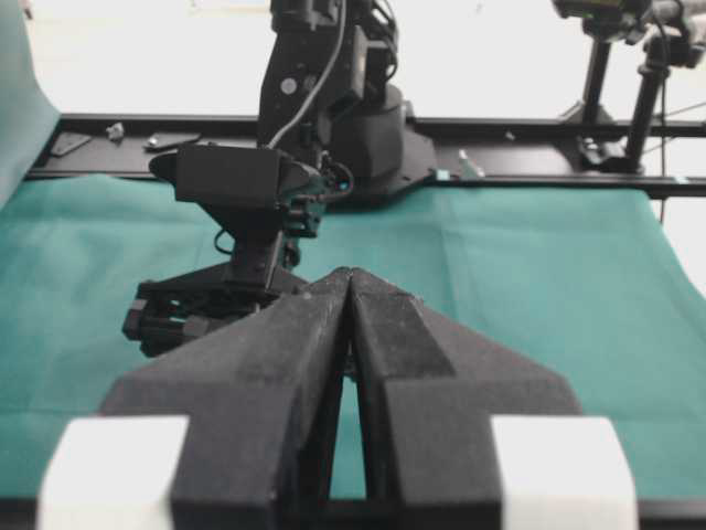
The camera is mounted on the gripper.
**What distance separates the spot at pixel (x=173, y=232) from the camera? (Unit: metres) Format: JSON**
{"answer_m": 0.654}

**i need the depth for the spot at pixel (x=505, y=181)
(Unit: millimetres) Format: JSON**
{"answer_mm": 745}

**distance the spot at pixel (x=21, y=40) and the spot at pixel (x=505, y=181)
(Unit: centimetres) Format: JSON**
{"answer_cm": 52.1}

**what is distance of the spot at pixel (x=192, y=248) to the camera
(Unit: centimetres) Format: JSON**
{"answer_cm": 63.4}

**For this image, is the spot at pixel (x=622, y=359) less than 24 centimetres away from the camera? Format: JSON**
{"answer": false}

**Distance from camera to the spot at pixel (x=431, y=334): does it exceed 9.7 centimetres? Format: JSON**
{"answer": false}

